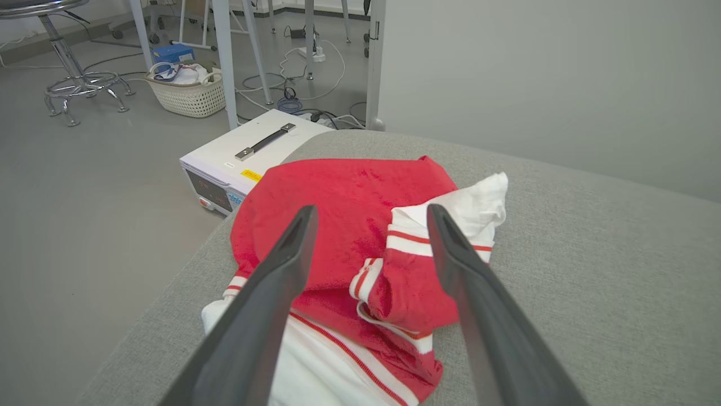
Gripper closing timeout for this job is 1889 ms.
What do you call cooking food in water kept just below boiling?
Simmering

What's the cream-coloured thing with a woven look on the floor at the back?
A basket

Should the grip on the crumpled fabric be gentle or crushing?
Gentle

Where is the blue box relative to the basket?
The blue box is right behind the basket.

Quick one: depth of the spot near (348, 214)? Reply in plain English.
Depth: 0.208 m.

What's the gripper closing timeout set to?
The gripper closing timeout is 1889 ms.

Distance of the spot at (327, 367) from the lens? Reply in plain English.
Close to 0.164 m.

